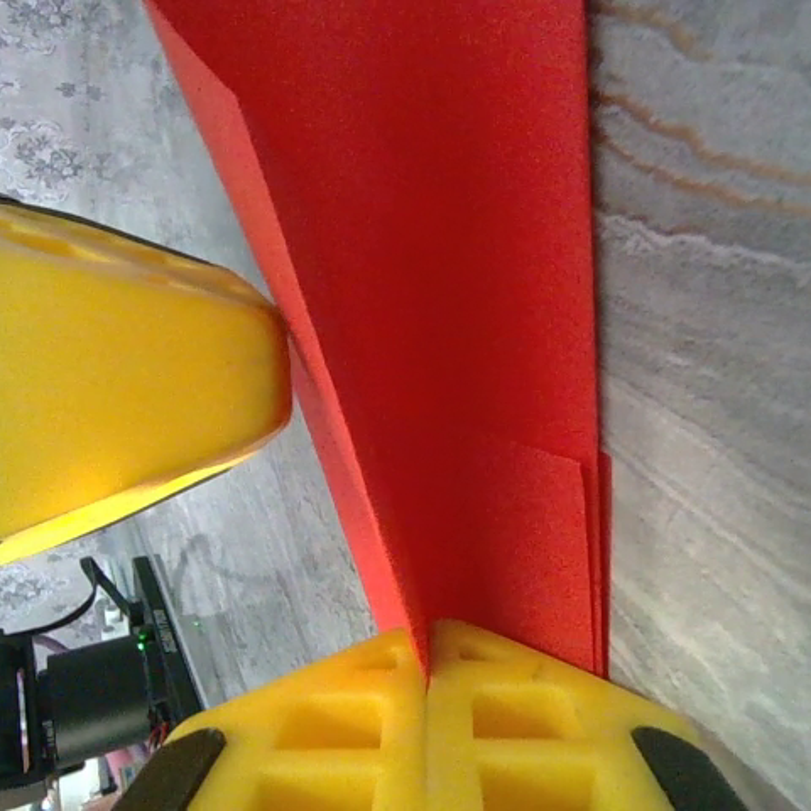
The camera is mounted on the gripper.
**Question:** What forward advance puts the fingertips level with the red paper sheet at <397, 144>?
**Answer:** The red paper sheet at <397, 144>: 2.9 centimeters.

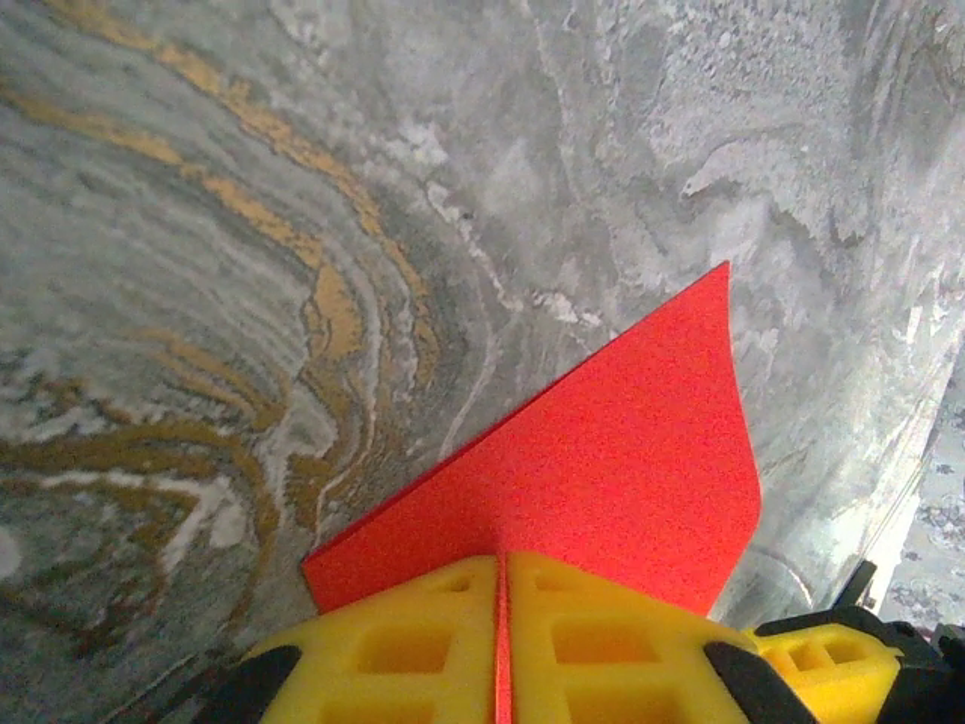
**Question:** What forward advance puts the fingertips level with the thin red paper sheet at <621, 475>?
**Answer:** The thin red paper sheet at <621, 475>: 2.4 centimeters.

